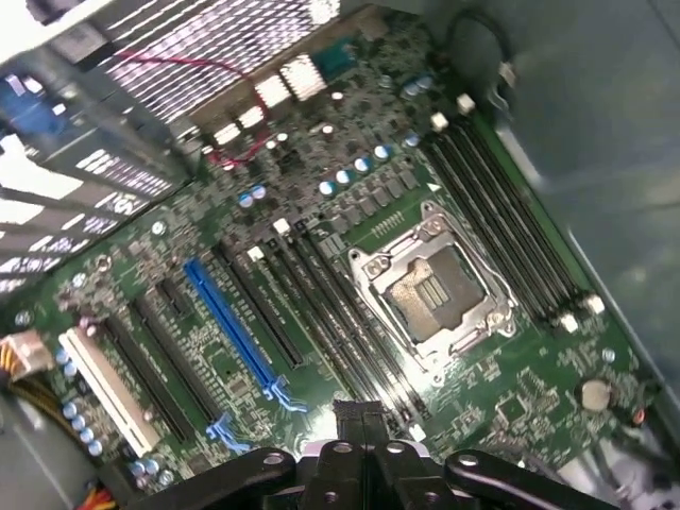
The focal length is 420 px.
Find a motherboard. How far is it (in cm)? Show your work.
Pixel: (378, 259)
Endpoints: (113, 462), (531, 193)
Span in pixels = √((531 - 113)² + (462 - 193)²) = 497 px
Actual span ≈ 31.1 cm
Distance from the camera = focal length × actual span / span in pixels = 420 × 31.1 / 497 = 26.3 cm
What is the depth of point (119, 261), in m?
0.26
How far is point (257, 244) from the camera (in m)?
0.26
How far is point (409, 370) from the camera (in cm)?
26.6
